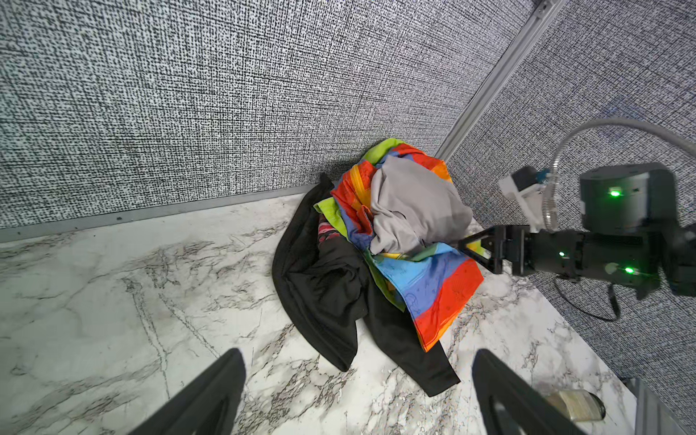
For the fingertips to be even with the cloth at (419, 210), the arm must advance 30.4 cm.
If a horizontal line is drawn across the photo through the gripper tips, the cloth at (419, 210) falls above it.
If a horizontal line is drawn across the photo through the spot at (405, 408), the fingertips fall above it.
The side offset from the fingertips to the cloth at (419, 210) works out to 10.6 cm to the right.
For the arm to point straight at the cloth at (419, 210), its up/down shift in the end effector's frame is 7.5 cm down.
